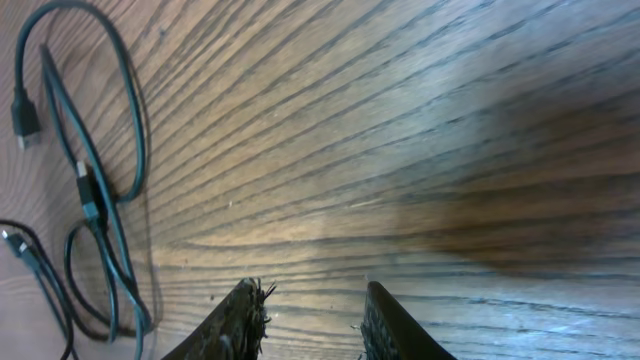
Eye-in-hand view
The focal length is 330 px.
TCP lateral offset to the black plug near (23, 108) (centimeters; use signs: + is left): +21.1
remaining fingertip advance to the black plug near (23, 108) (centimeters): 15.6
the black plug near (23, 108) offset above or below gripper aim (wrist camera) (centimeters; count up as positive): +2.1
